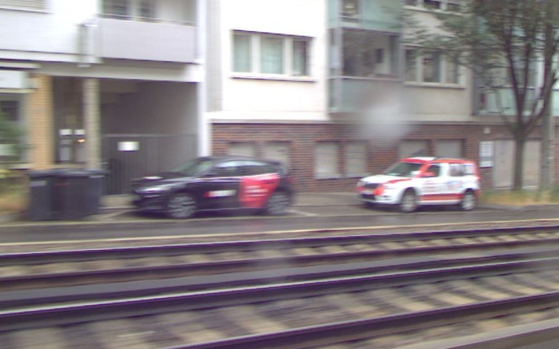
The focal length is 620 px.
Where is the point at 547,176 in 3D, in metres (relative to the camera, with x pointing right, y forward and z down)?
(10.54, 24.61, 0.07)

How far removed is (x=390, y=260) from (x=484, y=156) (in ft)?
65.9

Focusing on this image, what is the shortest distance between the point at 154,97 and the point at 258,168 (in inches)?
309

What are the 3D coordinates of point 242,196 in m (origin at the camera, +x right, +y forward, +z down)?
(-0.94, 15.29, 0.51)

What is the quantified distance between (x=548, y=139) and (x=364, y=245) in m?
16.9

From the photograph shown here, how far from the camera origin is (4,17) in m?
16.1

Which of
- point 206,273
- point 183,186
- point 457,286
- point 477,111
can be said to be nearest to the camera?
point 206,273

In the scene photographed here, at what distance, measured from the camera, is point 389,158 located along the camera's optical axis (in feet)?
78.8

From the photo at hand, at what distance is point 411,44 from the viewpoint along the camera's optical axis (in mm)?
21411

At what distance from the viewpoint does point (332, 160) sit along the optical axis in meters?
22.8

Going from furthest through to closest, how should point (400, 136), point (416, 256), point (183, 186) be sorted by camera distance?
point (400, 136), point (183, 186), point (416, 256)

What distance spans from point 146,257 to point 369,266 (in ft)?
10.2

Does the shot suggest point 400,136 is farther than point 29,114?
Yes

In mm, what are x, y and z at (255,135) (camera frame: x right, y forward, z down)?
(-850, 20824, -1272)

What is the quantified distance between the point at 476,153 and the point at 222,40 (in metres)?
12.8

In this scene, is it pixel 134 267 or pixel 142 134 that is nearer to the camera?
pixel 134 267

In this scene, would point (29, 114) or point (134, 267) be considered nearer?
point (134, 267)

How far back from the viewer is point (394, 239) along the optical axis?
37.1ft

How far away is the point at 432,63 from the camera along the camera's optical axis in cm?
2551

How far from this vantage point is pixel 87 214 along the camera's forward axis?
13.7 metres

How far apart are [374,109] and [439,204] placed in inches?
209

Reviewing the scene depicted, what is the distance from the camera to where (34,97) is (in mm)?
16963

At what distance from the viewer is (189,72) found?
19.4 meters
